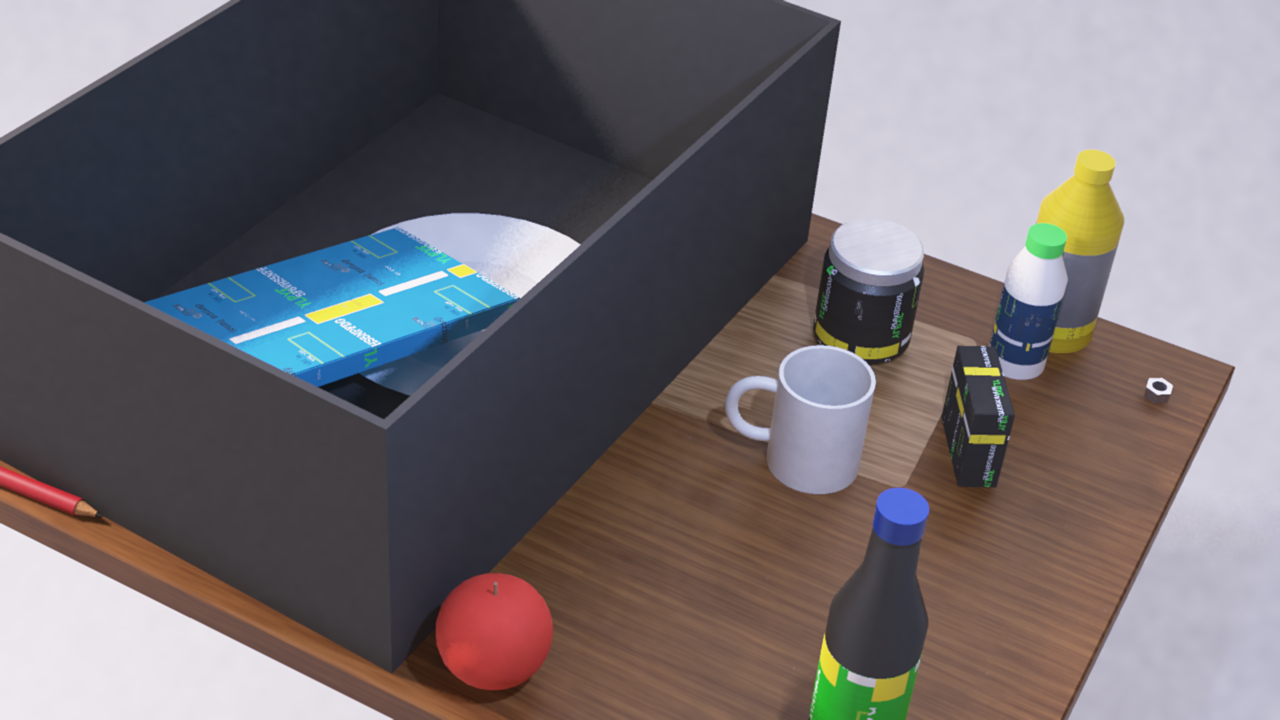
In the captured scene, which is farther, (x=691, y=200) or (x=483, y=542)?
(x=691, y=200)

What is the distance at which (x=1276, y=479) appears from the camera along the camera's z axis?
2.800 metres

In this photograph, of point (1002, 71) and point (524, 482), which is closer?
point (524, 482)

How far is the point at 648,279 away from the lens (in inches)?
55.23

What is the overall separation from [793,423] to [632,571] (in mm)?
162

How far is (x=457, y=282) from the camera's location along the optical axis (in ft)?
4.972

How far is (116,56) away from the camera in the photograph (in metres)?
3.460

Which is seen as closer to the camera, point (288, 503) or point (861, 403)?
point (288, 503)

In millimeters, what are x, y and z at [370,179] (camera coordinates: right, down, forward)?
(-239, -160, 1707)

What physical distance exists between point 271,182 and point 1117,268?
1887mm

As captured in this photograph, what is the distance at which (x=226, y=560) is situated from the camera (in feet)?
4.317

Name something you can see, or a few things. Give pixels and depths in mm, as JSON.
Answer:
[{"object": "jar", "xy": [869, 289], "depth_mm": 1507}, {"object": "nut", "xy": [1158, 390], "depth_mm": 1560}]

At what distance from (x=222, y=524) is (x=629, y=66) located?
598 mm

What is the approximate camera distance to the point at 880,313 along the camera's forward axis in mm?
1518

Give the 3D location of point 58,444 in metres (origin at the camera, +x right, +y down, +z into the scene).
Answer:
(-0.409, 0.059, 1.353)

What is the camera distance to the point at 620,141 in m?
1.732

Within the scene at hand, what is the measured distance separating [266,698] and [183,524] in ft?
3.607

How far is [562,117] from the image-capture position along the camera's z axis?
1.754m
